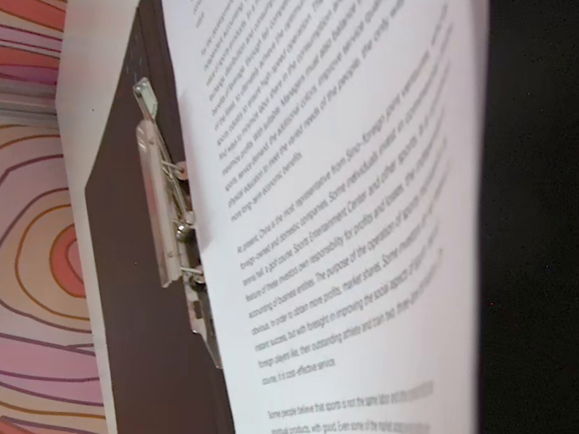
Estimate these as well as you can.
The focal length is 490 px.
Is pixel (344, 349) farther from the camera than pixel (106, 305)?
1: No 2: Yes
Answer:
1: No
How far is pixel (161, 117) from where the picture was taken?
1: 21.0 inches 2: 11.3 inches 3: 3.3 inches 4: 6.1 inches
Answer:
2: 11.3 inches
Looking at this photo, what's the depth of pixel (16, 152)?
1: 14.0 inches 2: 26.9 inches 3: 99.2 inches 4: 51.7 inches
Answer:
2: 26.9 inches
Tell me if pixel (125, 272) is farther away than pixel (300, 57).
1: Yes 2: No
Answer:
1: Yes
